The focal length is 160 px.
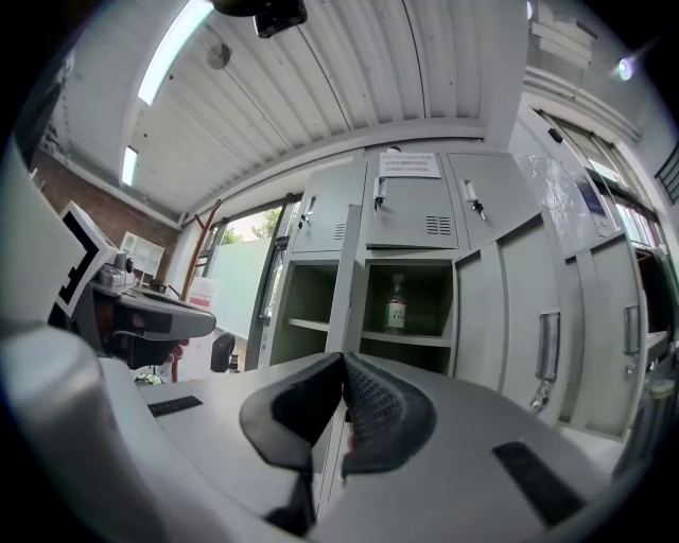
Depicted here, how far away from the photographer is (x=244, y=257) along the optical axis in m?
2.06

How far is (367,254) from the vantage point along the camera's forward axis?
47.5 cm

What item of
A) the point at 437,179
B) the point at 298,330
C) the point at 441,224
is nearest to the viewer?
the point at 441,224

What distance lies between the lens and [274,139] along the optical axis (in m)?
1.44

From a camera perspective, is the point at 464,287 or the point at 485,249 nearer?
the point at 485,249

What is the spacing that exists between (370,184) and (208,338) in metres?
1.89

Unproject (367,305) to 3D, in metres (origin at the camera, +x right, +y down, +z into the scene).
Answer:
(0.068, 0.094, 0.469)

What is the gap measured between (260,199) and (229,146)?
0.85 m

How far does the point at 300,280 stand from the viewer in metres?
0.64

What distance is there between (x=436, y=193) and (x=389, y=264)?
0.921ft

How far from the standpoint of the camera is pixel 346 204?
568 millimetres

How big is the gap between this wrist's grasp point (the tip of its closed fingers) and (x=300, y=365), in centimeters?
2.7

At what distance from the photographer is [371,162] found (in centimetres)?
59.2

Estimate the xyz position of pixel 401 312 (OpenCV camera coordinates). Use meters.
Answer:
(0.182, 0.122, 0.492)

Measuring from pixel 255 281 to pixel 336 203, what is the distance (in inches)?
66.20

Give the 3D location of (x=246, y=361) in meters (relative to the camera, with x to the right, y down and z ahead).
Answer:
(-1.014, 0.901, 1.396)

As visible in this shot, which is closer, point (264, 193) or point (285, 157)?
point (285, 157)

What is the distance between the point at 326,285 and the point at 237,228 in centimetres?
257.4

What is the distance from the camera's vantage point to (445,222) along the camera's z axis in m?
0.41

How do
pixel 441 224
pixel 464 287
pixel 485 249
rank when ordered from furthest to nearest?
1. pixel 441 224
2. pixel 464 287
3. pixel 485 249

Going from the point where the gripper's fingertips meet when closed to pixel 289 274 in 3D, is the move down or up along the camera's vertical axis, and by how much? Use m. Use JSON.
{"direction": "up", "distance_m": 0.053}

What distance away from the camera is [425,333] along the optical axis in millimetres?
680

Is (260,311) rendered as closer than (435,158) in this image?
No

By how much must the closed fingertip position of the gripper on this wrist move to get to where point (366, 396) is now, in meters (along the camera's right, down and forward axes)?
(0.020, 0.019, -0.026)

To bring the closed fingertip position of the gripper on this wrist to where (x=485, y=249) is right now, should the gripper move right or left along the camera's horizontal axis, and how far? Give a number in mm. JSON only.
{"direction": "right", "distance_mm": 292}

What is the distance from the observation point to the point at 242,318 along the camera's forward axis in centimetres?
176.8

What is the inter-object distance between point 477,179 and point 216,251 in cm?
343.5
